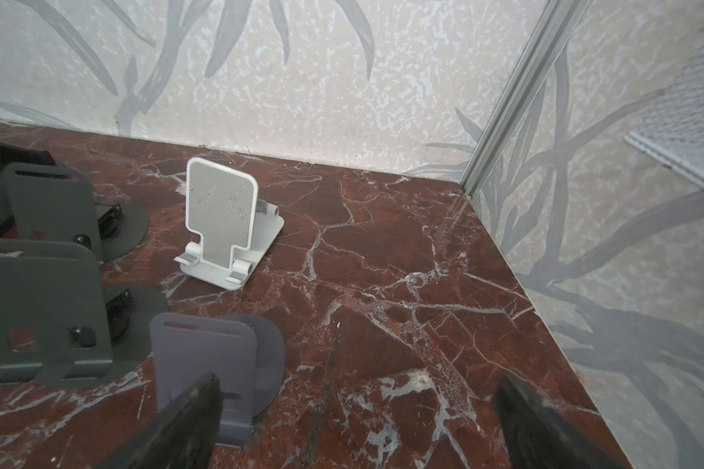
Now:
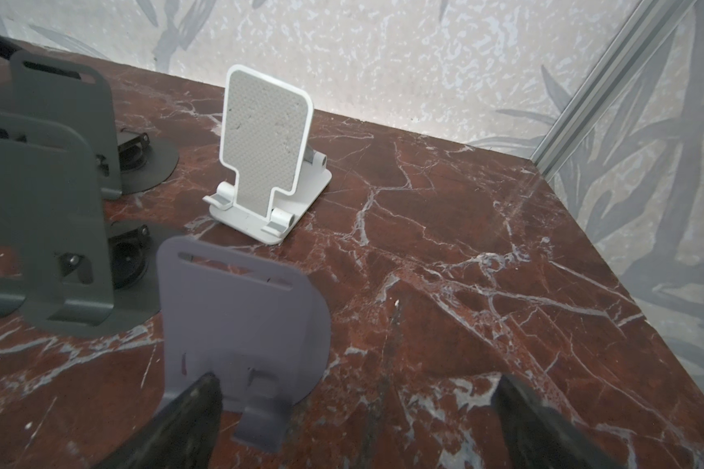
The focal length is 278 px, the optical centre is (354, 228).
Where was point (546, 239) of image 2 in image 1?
[463, 254]
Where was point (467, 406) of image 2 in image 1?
[389, 397]
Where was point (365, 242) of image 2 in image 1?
[313, 276]
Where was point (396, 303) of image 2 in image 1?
[337, 325]
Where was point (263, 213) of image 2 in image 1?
[226, 265]
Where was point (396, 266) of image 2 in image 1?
[338, 294]
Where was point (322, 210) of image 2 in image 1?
[276, 254]
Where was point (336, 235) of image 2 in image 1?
[289, 274]
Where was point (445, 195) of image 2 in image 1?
[382, 225]
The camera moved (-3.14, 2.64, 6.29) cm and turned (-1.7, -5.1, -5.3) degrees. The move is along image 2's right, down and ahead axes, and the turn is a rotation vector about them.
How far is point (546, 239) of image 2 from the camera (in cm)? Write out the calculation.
In image 1: (463, 254)
Lens distortion: small
Without the rotation = (463, 254) rotated by (1.7, 5.1, 5.3) degrees = (490, 258)
Parallax in x = 490 − 546 = -56 px
Pixels from centre = 490 − 354 = 136 px
Depth = (focal length × move right − pixels from centre × move ahead) ÷ parallax = (278 × (-3.14) − 136 × 6.29) ÷ (-56) = (-872.92 − 855.44) ÷ (-56) = -1728.36 ÷ (-56) = 30.9 cm
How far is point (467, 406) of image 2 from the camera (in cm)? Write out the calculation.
In image 1: (389, 397)
Lens distortion: small, but non-square pixels can throw off triangulation
Depth ≈ 17.1 cm
